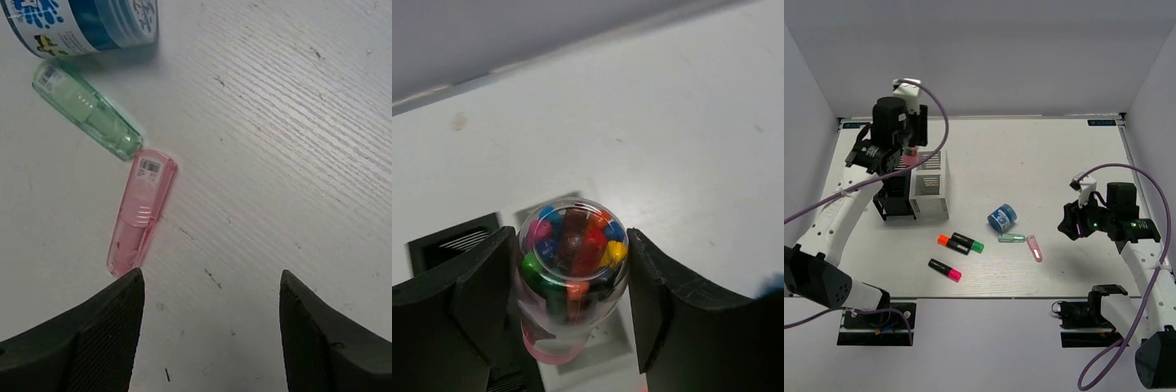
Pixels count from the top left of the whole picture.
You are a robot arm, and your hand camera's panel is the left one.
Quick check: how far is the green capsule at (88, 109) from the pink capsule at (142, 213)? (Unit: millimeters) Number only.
76
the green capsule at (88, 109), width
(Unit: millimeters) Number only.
26
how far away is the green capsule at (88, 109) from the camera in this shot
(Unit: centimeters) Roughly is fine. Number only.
27
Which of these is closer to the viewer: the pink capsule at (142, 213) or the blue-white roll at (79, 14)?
blue-white roll
